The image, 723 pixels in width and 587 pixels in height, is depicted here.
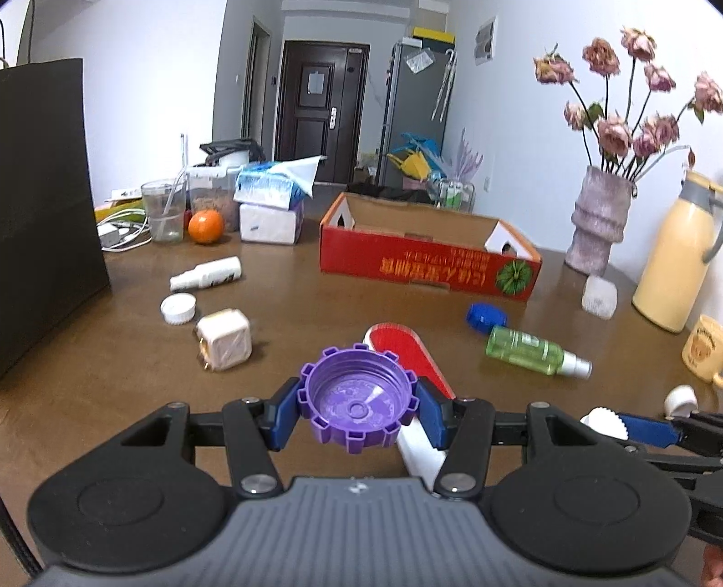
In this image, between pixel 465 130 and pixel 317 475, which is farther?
pixel 465 130

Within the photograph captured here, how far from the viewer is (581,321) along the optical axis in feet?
1.478

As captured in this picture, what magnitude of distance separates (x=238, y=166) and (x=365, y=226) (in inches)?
10.86

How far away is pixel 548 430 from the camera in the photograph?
77 mm

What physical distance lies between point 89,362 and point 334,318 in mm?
278

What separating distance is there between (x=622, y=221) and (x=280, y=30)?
4.755m

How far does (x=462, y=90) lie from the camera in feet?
7.738

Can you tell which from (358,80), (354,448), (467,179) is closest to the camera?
(354,448)

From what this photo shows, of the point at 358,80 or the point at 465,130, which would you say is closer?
the point at 465,130

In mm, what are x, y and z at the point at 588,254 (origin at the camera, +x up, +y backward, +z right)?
(89, -634, 505)

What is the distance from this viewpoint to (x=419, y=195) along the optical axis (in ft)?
5.512

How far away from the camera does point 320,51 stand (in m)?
3.775

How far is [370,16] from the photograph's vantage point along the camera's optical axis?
3.448m

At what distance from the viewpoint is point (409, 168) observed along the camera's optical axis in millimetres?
2638

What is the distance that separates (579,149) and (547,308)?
940 mm

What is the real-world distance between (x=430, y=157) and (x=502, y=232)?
200.0 centimetres

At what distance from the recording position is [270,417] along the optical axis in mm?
104

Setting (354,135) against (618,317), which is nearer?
(618,317)

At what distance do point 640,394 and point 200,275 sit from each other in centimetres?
57.7

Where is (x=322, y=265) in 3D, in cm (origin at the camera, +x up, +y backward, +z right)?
(3.9, -48.2, -5.6)

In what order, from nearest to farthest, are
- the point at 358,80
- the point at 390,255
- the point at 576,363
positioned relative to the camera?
the point at 576,363, the point at 390,255, the point at 358,80

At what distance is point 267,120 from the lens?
3.851 meters

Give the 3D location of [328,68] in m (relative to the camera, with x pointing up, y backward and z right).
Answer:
(3.081, -3.912, -0.440)
